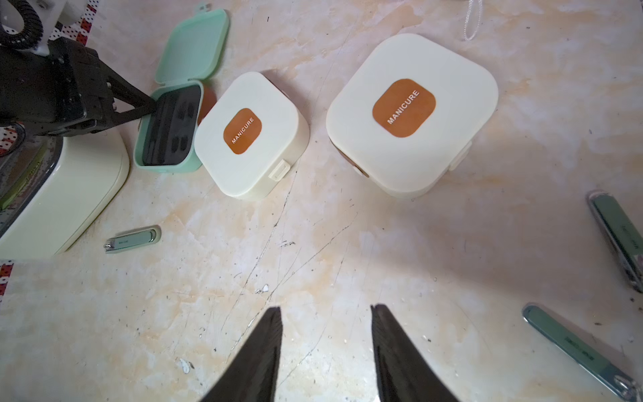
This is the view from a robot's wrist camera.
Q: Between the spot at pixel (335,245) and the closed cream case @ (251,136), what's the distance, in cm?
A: approx 13.2 centimetres
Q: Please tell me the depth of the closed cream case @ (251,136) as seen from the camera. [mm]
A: Maybe 228 millimetres.
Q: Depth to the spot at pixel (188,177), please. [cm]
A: The spot at pixel (188,177) sits about 28.7 centimetres away.
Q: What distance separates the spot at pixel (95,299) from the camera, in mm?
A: It's 297 millimetres away.
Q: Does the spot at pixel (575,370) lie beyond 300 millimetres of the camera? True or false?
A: false
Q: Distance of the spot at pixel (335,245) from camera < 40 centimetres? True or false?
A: true
